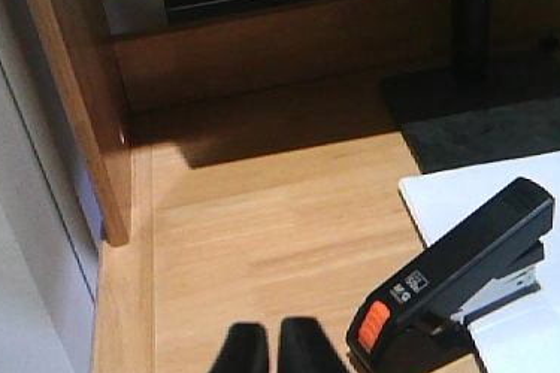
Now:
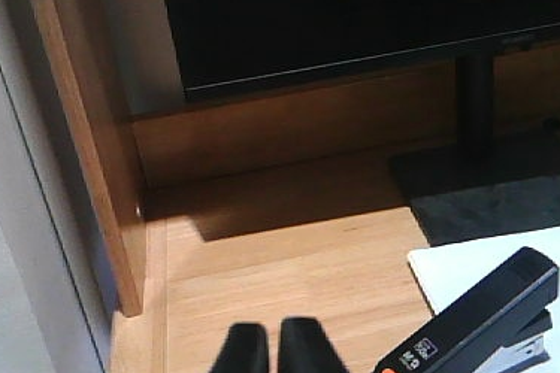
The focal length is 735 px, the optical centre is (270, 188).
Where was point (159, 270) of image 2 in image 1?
[145, 198]
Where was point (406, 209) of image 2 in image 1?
[398, 135]
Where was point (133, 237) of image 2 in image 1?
[117, 165]
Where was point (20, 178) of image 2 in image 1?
out of view
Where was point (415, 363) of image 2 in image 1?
[406, 296]
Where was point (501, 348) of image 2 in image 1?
[492, 280]
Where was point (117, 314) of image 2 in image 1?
[103, 243]
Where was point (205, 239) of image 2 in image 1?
[192, 166]
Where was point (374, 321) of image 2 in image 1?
[364, 250]
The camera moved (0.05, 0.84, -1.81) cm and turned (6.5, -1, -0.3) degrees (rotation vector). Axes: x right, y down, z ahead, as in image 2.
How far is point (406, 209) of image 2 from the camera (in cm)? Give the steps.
In image 1: (398, 135)
Lens distortion: small
With the camera's turn undone = (398, 135) rotated by (-6.5, 1, 0.3) degrees = (411, 219)
Parallax in y = 219 - 209 = 10 px
Pixels from centre = 219 - 188 = 31 px
Depth = (focal length · move down - pixels from centre · move ahead) / parallax = (735 · 0.84 - 31 · (-1.81)) / 10 = (617.4 - (-56.11)) / 10 = 673.51 / 10 = 67.4 cm
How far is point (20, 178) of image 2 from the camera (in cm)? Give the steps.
In image 1: out of view, so can't triangulate
Depth ≈ 60.3 cm
